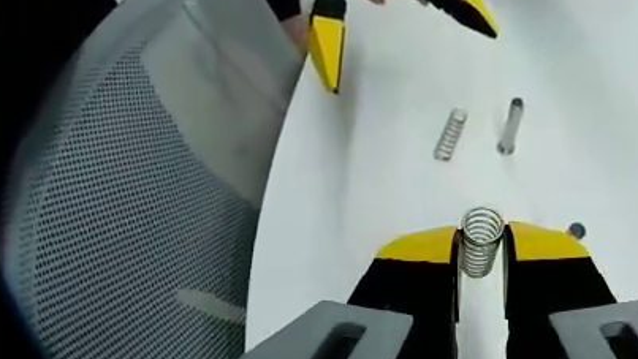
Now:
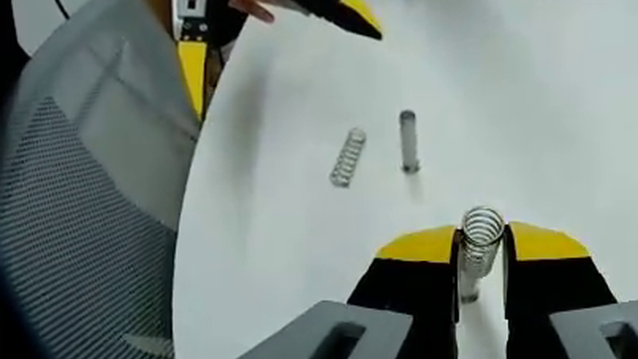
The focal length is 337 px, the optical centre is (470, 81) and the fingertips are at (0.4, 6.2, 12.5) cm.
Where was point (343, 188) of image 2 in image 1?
[444, 162]
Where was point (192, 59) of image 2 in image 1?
[327, 34]
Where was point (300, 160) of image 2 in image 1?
[403, 133]
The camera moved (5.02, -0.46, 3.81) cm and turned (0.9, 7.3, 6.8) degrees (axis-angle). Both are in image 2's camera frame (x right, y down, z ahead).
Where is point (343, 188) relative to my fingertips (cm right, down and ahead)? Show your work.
Same point in image 1: (444, 162)
Lens distortion: too large to triangulate
Depth by eye ≈ 23.9 cm
Right of the camera ≈ -9.8 cm
Down from the camera ≈ 8.3 cm
From the fingertips = (right, down, depth) − fingertips = (-9.8, 8.3, 23.9) − (0.4, 6.2, 12.5) = (-10.2, 2.1, 11.4) cm
Would closing now pinch that exact spot? no
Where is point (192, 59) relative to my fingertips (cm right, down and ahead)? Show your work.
Same point in image 1: (327, 34)
Lens distortion: too large to triangulate
Depth by eye ≈ 15.0 cm
Right of the camera ≈ -16.6 cm
Down from the camera ≈ -1.3 cm
From the fingertips = (right, down, depth) − fingertips = (-16.6, -1.3, 15.0) − (0.4, 6.2, 12.5) = (-17.0, -7.5, 2.5) cm
Would closing now pinch that exact spot? no
